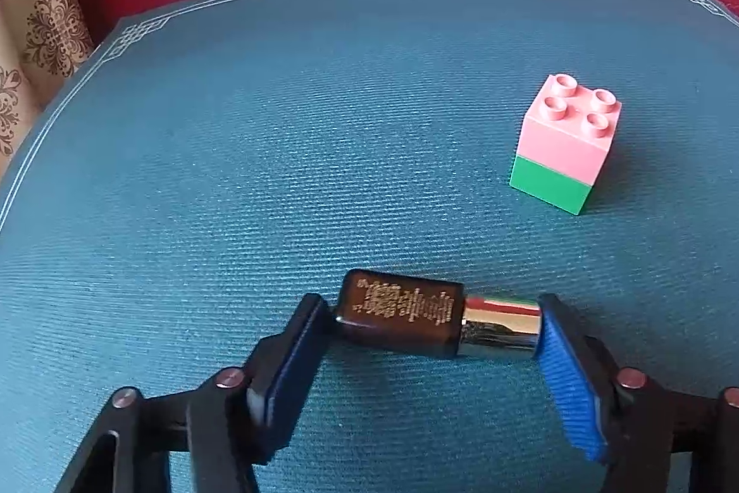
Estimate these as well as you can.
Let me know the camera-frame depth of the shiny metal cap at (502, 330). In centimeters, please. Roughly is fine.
about 10 centimeters
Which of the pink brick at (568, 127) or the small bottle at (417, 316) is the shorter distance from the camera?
the small bottle
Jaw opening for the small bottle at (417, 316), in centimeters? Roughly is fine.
about 2 centimeters
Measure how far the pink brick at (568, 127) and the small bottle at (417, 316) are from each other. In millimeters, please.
about 79 millimeters
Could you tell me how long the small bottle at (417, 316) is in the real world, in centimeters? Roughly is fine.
about 6 centimeters
